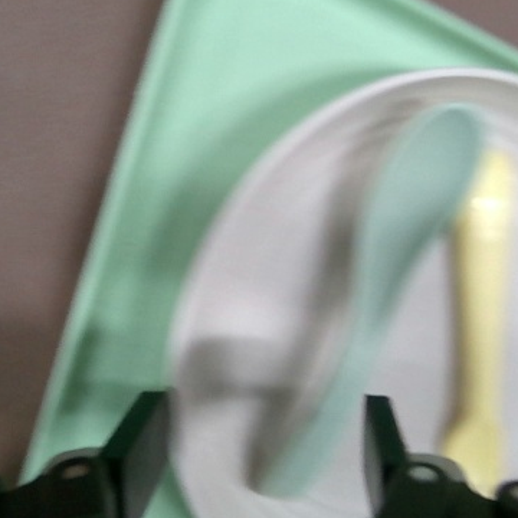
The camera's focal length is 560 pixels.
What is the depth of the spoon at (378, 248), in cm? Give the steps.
Real size ≈ 14.2 cm
Endpoints: (260, 492), (449, 106)
Size in pixels = √((449 - 260)² + (492 - 106)²) = 430 px
Depth = focal length · real size / size in pixels = 560 · 14.2 / 430 = 18.5 cm
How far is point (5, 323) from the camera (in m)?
0.163
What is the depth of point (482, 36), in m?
0.199
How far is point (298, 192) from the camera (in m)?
0.173
